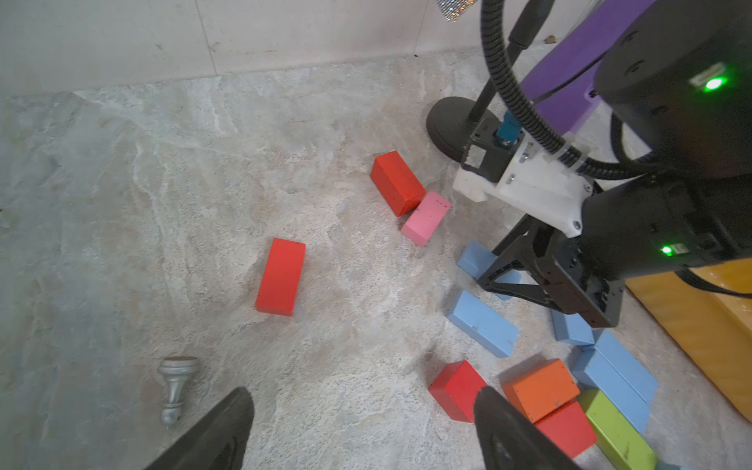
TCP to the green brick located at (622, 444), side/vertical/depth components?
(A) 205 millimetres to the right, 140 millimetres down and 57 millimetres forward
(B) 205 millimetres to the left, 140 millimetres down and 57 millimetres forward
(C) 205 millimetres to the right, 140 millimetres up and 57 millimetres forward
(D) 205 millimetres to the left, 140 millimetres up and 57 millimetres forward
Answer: (A)
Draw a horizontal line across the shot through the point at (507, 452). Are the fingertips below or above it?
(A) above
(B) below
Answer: (A)
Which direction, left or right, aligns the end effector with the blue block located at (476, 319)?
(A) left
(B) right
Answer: (B)
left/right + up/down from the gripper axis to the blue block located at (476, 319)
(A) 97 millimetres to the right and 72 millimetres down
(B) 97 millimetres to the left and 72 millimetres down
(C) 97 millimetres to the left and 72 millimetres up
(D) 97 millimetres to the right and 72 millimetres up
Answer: (A)
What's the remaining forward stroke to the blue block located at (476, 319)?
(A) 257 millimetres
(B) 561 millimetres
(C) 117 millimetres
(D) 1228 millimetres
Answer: (C)
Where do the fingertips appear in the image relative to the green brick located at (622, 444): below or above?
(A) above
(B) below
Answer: (A)
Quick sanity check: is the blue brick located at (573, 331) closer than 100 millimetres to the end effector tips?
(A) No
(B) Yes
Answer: (A)
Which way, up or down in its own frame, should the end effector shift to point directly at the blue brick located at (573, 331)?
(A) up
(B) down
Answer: (B)
